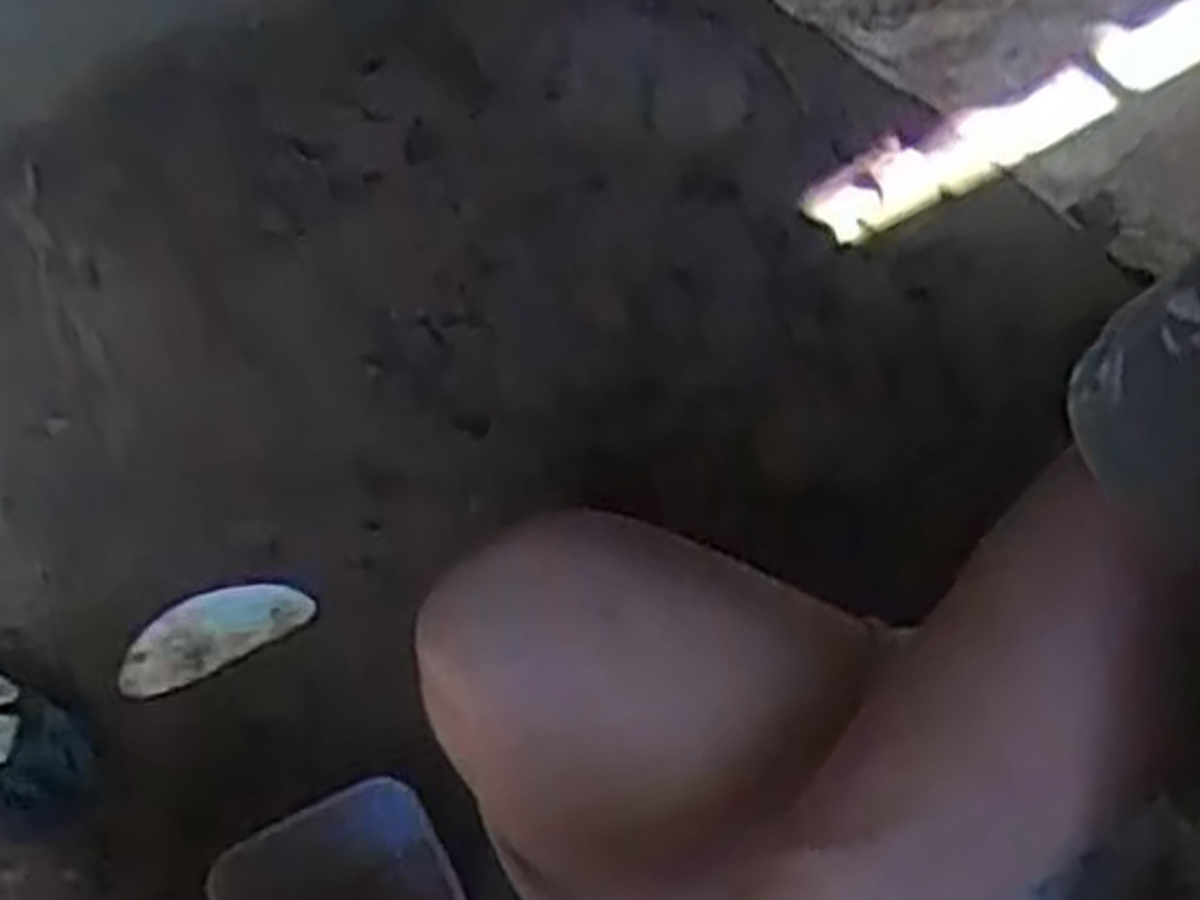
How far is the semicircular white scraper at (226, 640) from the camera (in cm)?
105.9
